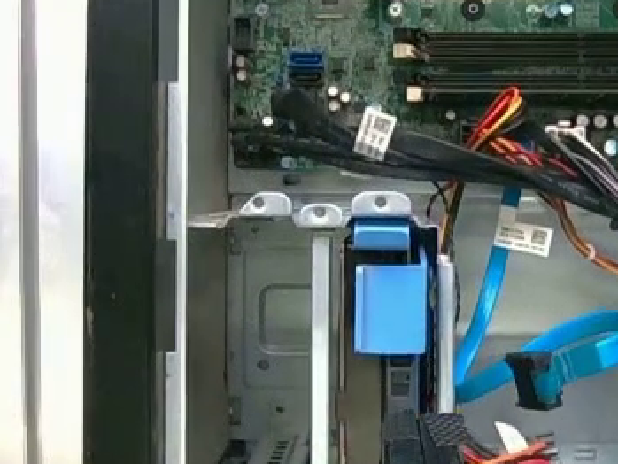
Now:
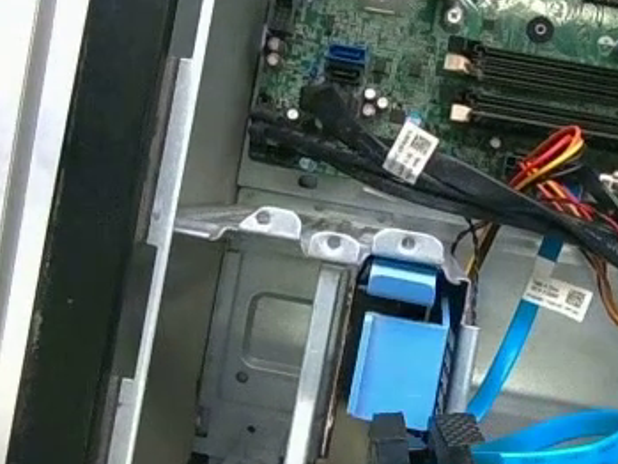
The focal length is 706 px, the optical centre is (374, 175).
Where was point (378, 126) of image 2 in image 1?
[345, 118]
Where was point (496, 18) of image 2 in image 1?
[433, 5]
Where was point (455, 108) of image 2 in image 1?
[410, 91]
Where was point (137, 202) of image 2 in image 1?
[153, 208]
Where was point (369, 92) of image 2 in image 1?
[332, 90]
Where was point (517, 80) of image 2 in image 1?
[461, 57]
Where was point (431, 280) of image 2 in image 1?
[405, 229]
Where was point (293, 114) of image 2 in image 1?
[267, 121]
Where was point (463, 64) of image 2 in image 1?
[409, 51]
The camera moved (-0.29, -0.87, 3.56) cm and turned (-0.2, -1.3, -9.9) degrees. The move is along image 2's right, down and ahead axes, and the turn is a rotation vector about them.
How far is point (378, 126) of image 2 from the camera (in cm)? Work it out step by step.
In image 1: (345, 118)
Lens distortion: small
Corrected for the turn = (345, 118) rotated by (0.2, 1.3, 9.9) degrees = (371, 113)
Parallax in y = 113 - 126 = -13 px
Pixels from centre = 113 - 175 = -62 px
Depth = (focal length × move down - pixels from centre × move ahead) / parallax = (706 × (-0.87) - (-62) × 3.56) / (-13) = (-614.22 - (-220.72)) / (-13) = -393.5 / (-13) = 30.3 cm
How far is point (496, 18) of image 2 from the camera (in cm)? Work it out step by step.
In image 1: (433, 5)
Lens distortion: small
Corrected for the turn = (433, 5) rotated by (0.2, 1.3, 9.9) degrees = (478, 16)
Parallax in x = 478 - 496 = -18 px
Pixels from centre = 478 - 374 = 104 px
Depth = (focal length × move right - pixels from centre × move ahead) / parallax = (706 × (-0.29) - 104 × 3.56) / (-18) = (-204.74 - 370.24) / (-18) = -574.98 / (-18) = 31.9 cm
